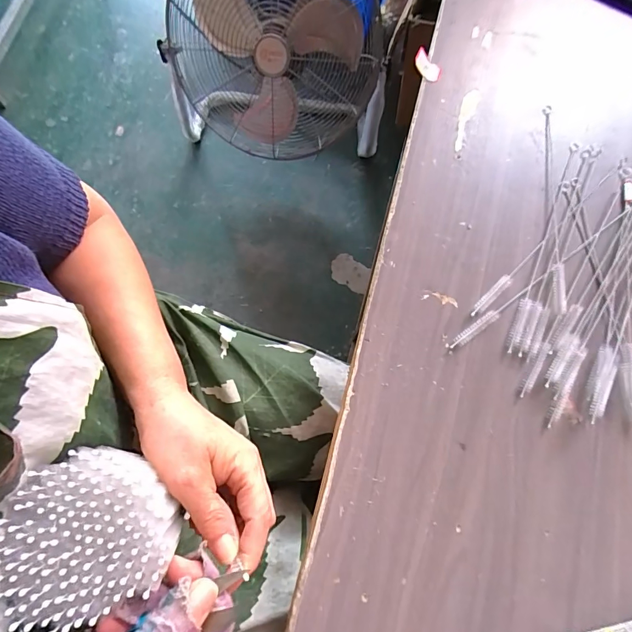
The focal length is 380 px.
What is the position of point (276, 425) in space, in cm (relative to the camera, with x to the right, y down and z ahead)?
(-4.2, 11.5, 40.0)

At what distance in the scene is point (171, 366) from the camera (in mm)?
289

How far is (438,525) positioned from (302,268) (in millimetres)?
825

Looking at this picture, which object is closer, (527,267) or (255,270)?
(527,267)

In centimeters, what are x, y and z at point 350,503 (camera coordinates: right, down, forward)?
(2.9, 15.4, 31.3)

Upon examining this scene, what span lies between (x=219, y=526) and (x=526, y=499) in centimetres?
24.8

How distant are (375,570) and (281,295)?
79.1 centimetres

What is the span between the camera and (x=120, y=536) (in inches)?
8.12

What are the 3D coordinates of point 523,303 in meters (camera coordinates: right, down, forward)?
(0.190, -0.011, 0.350)

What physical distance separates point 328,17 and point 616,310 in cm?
79.6

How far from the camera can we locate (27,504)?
0.683ft

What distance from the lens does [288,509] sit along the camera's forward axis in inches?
16.78

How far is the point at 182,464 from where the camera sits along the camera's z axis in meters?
0.24

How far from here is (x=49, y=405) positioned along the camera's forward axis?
0.21 metres

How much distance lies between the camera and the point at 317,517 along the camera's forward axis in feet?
1.02

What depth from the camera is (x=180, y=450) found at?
243 mm

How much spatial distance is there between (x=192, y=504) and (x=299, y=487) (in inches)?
10.31

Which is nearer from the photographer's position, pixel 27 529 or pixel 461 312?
pixel 27 529

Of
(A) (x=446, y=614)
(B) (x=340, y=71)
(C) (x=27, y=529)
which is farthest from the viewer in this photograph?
(B) (x=340, y=71)

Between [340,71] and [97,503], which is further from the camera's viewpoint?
[340,71]

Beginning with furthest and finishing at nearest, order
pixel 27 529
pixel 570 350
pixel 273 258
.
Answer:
pixel 273 258 > pixel 570 350 > pixel 27 529

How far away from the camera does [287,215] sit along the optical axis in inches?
42.35

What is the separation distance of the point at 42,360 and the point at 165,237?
2.963 feet
